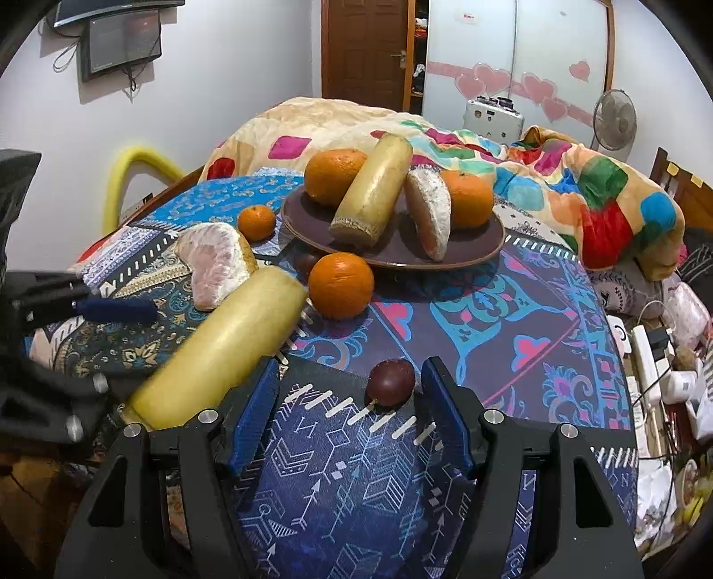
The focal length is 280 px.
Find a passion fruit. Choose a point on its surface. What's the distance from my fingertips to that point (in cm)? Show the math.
Where the fingertips would meet: at (350, 371), depth ~ 12.9 cm
Passion fruit: at (391, 382), depth ~ 11.3 cm
Ahead = object depth - fingertip depth = 11.3 - 12.9 = -1.6 cm
Right of the fingertips ~ 1.7 cm
Down from the fingertips ~ 0.1 cm
Total distance = sqrt(ahead**2 + right**2 + down**2) = sqrt((-1.6)**2 + 1.7**2 + 0.1**2) = 2.3 cm
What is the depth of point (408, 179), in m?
0.196
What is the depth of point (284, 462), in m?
0.095
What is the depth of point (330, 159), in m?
0.218
